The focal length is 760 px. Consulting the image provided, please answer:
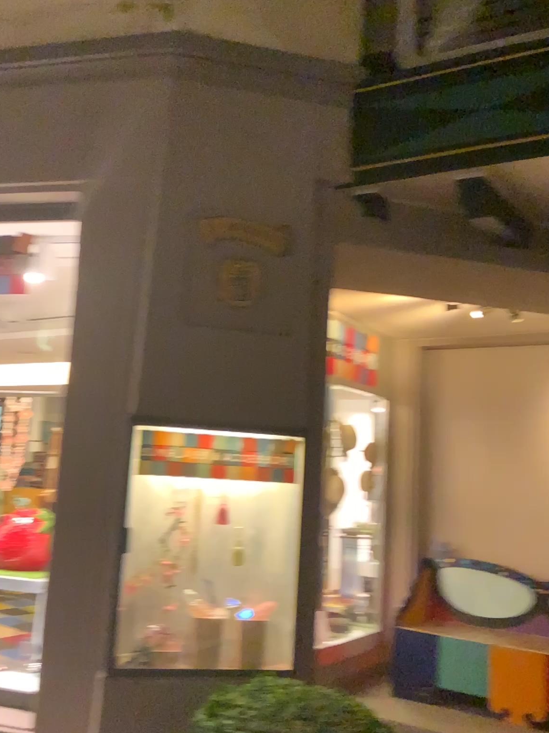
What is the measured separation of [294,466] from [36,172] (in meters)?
1.75

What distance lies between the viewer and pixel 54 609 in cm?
311

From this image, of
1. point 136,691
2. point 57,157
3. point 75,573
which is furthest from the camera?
point 57,157

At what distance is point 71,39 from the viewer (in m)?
3.40

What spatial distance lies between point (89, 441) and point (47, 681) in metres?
0.96

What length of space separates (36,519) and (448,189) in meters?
2.61

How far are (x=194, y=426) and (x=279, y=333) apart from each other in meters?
0.55

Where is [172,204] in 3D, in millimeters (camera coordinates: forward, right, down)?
(3206, -434, -687)

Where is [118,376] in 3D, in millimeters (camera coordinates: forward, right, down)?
(3150, -646, 41)

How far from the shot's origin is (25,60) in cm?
345

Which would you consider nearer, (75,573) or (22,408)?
(75,573)

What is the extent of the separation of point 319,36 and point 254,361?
156cm

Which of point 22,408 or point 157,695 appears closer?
point 157,695

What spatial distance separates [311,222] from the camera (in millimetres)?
3433

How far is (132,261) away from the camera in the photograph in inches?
126

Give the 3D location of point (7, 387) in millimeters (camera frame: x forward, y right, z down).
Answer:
(4062, -1430, 111)

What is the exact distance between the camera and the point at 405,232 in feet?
11.8

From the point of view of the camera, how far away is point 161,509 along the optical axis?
123 inches

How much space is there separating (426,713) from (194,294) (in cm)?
313

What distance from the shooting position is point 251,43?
338 centimetres

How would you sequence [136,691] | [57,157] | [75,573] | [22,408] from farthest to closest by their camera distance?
[22,408] > [57,157] > [75,573] > [136,691]

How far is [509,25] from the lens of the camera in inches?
126

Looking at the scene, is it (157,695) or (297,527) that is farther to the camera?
(297,527)
